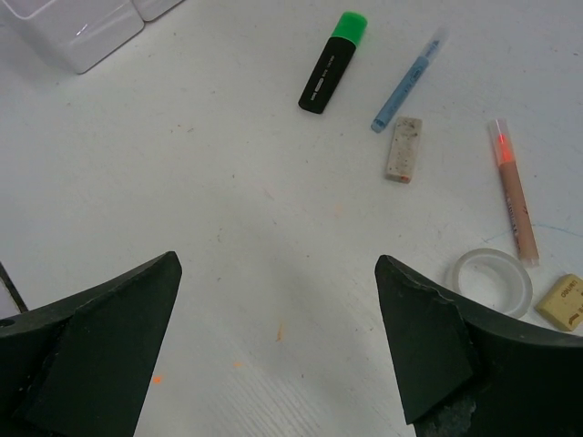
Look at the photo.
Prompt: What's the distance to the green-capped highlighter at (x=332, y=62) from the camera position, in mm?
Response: 317 millimeters.

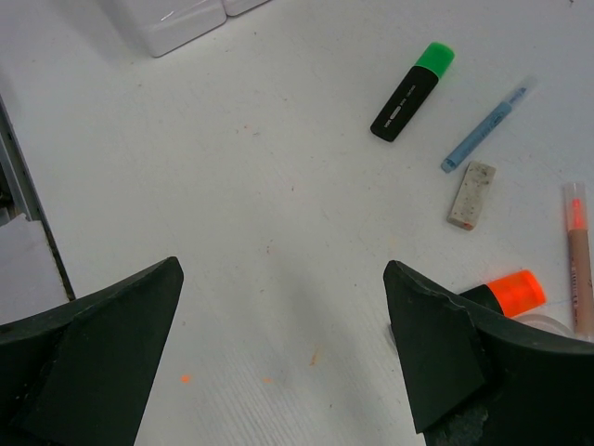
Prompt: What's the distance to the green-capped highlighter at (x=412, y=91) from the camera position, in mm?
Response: 315 millimeters.

